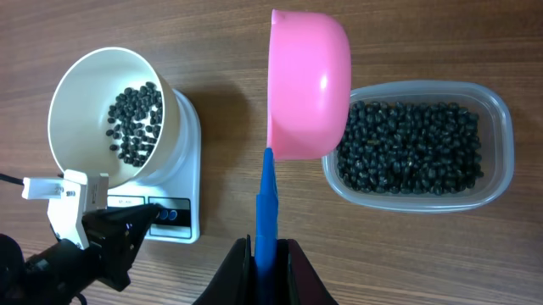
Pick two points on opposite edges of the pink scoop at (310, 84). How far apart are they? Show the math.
Real size ≈ 3.3 cm
Edge pixels: (268, 84), (349, 85)
Size in the image = √((349 - 268)² + (85 - 84)²) = 81 px
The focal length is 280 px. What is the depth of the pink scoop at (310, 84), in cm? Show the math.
Depth = focal length · real size / size in the image = 280 · 3.3 / 81 = 11.4 cm
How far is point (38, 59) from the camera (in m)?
0.501
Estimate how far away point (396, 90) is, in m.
0.262
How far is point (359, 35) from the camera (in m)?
0.349
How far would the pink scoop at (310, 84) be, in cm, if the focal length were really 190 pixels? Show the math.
Depth = focal length · real size / size in the image = 190 · 3.3 / 81 = 7.7 cm
